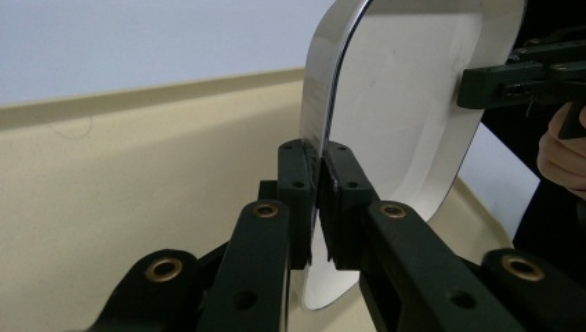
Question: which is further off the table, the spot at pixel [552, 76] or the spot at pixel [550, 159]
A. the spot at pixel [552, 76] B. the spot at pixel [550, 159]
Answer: A. the spot at pixel [552, 76]

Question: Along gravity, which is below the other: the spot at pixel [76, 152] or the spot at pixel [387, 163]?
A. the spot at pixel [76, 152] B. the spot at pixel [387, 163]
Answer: A. the spot at pixel [76, 152]

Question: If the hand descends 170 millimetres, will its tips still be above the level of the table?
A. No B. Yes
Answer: A. No

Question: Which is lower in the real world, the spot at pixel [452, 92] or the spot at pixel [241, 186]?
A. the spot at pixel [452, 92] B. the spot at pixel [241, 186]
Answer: B. the spot at pixel [241, 186]

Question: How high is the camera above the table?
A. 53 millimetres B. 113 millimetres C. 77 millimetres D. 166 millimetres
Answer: D. 166 millimetres

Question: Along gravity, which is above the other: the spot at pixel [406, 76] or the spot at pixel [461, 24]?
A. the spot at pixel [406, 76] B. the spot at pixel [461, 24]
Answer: B. the spot at pixel [461, 24]

